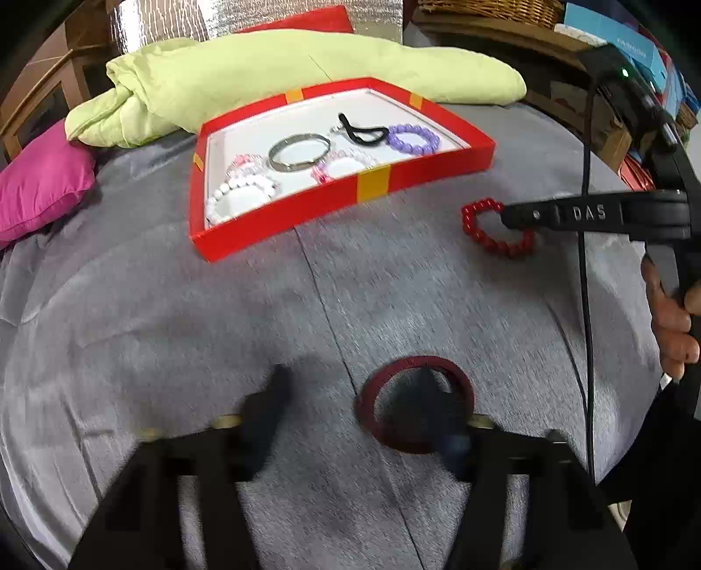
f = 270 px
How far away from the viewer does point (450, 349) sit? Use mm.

About 127 millimetres.

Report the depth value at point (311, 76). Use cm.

About 29.0 centimetres.

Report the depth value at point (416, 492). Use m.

About 0.094 metres.

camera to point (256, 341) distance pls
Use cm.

About 13.6 centimetres.

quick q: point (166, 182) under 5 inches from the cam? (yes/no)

No.

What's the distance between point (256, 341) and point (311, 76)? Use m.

About 0.384 metres.

